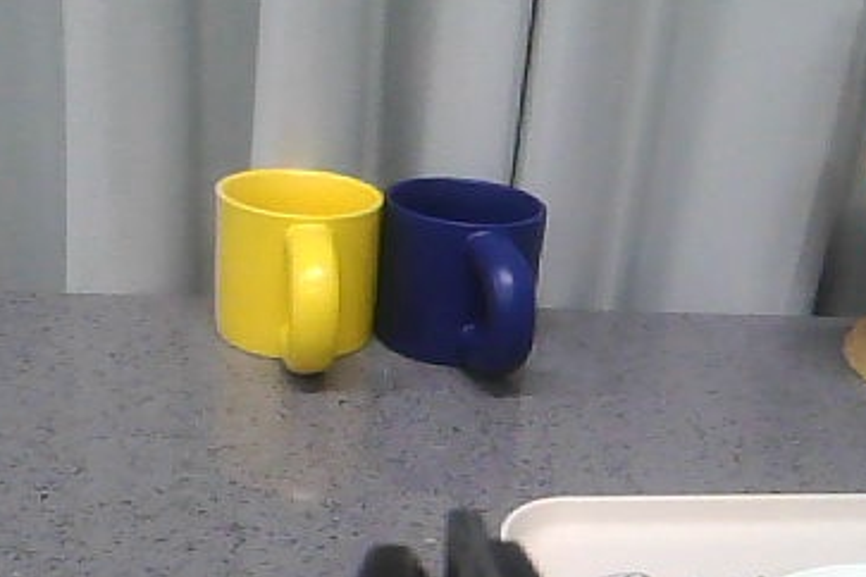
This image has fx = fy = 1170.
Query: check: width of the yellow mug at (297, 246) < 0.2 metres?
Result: yes
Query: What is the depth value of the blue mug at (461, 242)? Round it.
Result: 0.59 metres
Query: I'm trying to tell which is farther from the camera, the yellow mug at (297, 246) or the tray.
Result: the yellow mug
